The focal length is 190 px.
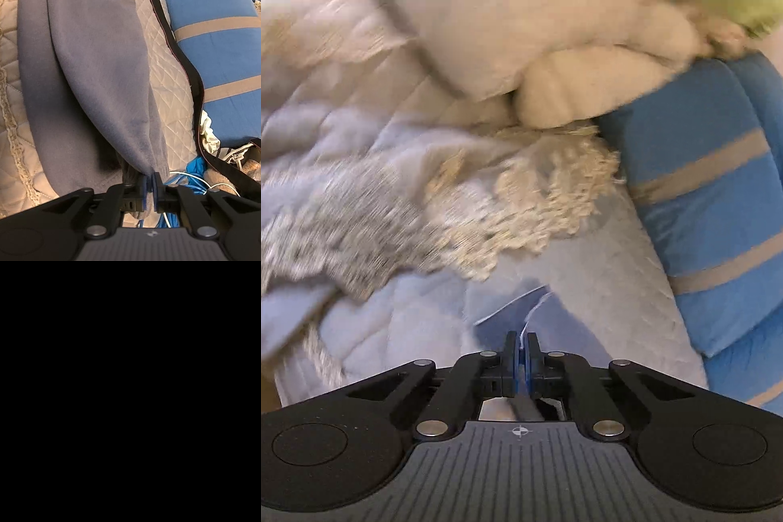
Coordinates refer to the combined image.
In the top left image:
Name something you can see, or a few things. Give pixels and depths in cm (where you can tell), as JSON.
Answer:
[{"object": "grey-lavender fleece garment", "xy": [91, 66]}, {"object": "black bag strap", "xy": [186, 66], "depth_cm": 51.6}]

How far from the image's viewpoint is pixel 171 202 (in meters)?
0.092

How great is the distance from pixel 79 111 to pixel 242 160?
1.760 ft

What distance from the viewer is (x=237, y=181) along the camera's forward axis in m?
0.460

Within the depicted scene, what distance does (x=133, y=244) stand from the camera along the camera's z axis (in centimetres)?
5.2

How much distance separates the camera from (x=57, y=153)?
0.201 metres

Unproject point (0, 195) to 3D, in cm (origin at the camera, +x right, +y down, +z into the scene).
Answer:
(-15.5, 7.4, 17.4)

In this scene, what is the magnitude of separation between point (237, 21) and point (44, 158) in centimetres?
65.0

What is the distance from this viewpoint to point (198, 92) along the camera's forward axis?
532 mm

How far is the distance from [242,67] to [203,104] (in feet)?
0.603

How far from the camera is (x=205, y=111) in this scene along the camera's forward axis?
560 mm

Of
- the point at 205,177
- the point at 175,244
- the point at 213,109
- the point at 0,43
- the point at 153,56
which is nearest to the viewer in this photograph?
the point at 175,244

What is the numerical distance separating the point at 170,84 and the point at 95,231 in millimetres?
434

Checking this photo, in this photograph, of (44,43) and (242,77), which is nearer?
(44,43)

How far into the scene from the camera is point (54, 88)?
0.187 metres

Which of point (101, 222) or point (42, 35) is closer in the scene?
point (101, 222)

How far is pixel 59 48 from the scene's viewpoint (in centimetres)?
17.4

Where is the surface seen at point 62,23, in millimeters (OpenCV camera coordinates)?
(-79, -119, 178)
